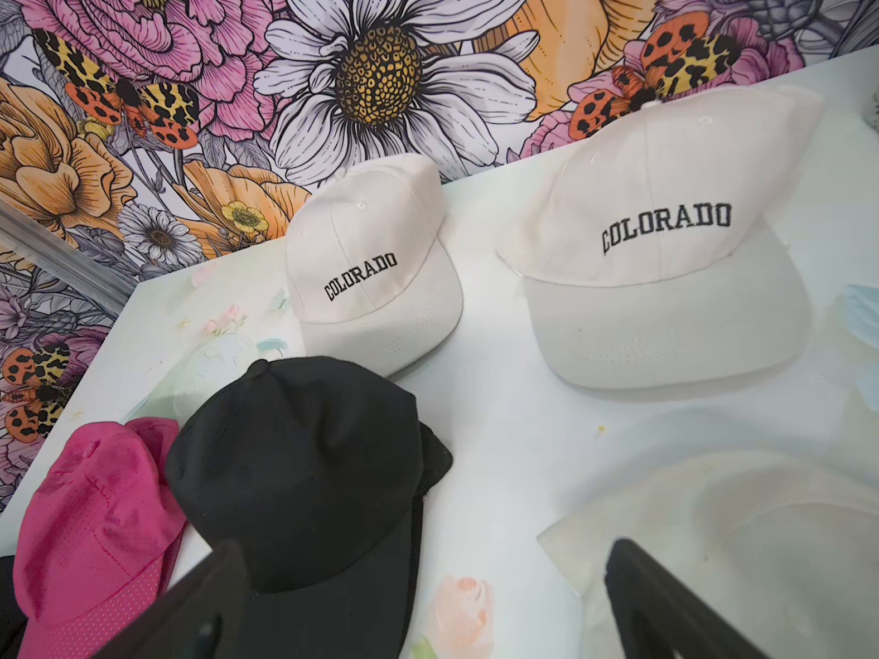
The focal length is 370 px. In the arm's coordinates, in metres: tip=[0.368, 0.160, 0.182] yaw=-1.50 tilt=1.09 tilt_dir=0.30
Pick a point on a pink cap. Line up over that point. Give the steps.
Pink cap: pixel (106, 521)
Where the gripper would land: (540, 584)
Offset right in the image ≈ -0.345 m
Offset up in the image ≈ 0.043 m
Image right, in the arm's axes = (cos(yaw), sin(yaw)) = (cos(-1.50), sin(-1.50)) = (0.071, -0.997)
Image up, in the arm's axes = (-sin(yaw), cos(yaw)) = (0.997, 0.071)
Move = offset right × image right + offset up × image up = -0.345 × (0.071, -0.997) + 0.043 × (0.997, 0.071) = (0.018, 0.347) m
Goal = tip + move = (0.368, 0.160) + (0.018, 0.347) = (0.386, 0.507) m
Length of the move = √(0.018² + 0.347²) = 0.347 m
Lined up to begin with (within 0.02 m)? 0.347 ≥ 0.02, so no
